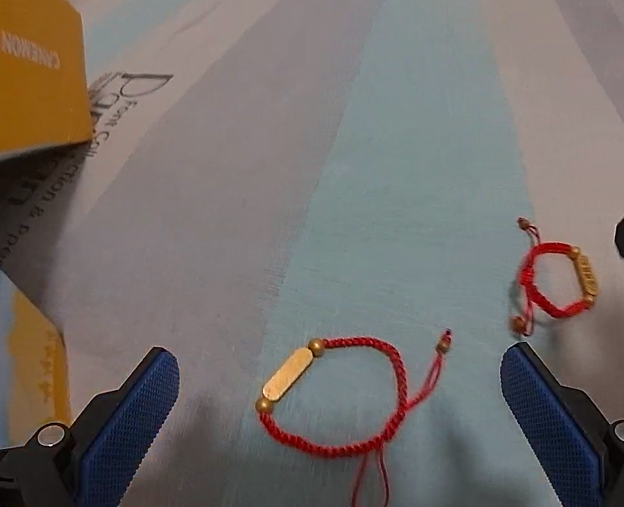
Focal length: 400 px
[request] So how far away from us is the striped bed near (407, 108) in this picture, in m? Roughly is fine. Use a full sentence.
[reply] Seen from the camera, the striped bed near (407, 108) lies at a depth of 0.31 m.
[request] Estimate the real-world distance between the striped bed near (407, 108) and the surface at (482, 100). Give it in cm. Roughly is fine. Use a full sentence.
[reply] Measured in 3D, the distance from the striped bed near (407, 108) to the surface at (482, 100) is 8 cm.
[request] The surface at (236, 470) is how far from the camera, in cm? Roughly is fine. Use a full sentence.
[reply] Along the camera's viewing axis, the surface at (236, 470) is 15 cm out.
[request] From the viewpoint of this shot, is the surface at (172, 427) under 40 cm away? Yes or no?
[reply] yes
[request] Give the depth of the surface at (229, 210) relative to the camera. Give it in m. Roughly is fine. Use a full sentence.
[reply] From where the picture was taken, the surface at (229, 210) is about 0.24 m away.
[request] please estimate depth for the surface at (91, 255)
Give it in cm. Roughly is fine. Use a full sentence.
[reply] From where the picture was taken, the surface at (91, 255) is about 22 cm away.
